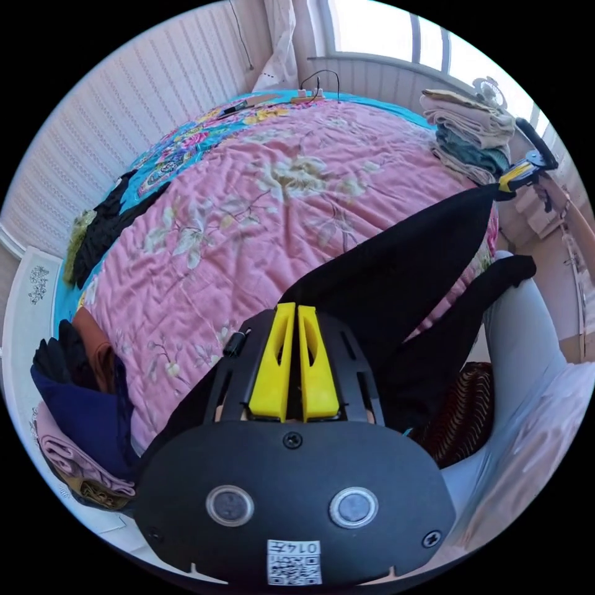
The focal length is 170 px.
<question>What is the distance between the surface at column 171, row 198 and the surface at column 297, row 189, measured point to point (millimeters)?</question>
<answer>362</answer>
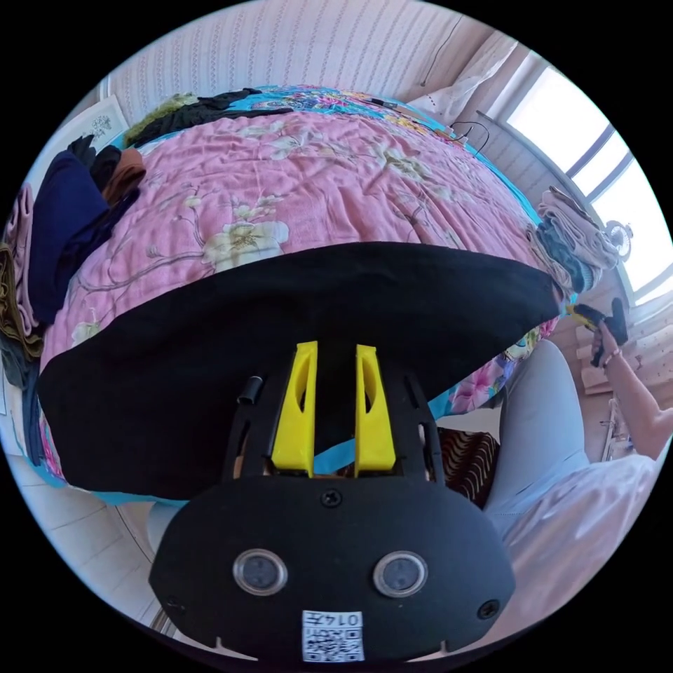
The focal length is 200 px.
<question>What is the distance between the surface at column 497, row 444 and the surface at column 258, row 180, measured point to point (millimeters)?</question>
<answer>625</answer>
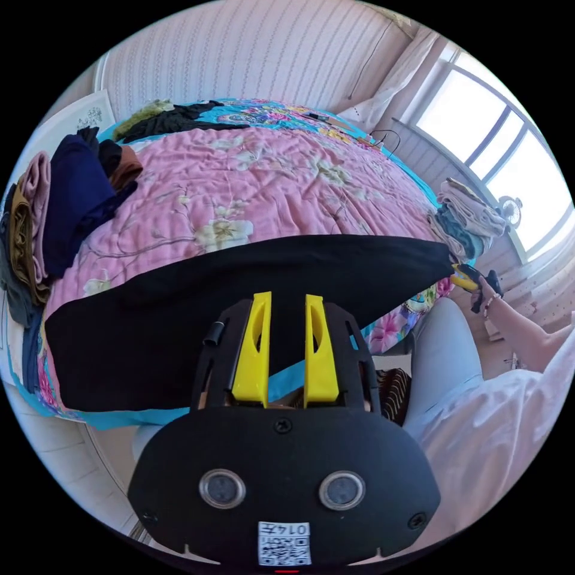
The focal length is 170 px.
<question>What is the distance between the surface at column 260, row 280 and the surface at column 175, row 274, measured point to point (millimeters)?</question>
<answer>118</answer>
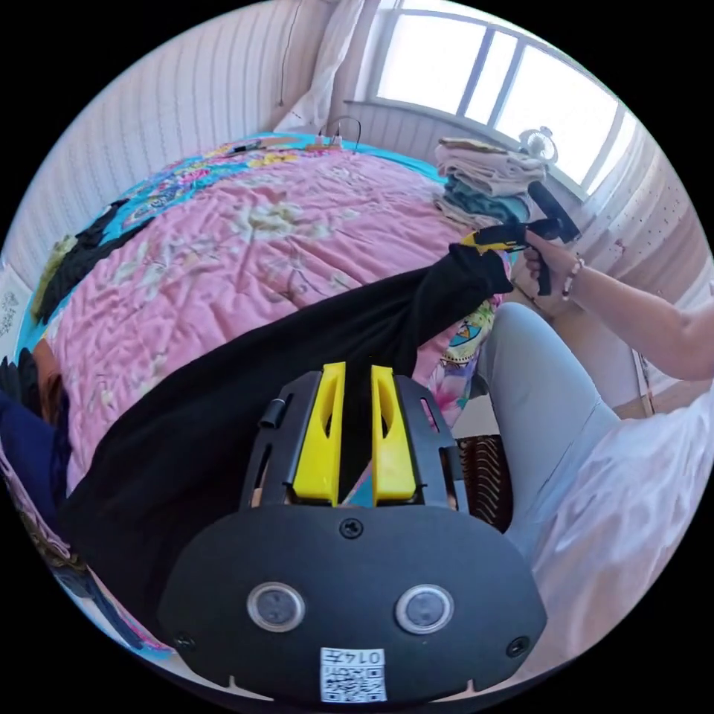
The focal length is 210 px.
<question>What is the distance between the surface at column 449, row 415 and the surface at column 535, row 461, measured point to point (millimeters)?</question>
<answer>165</answer>
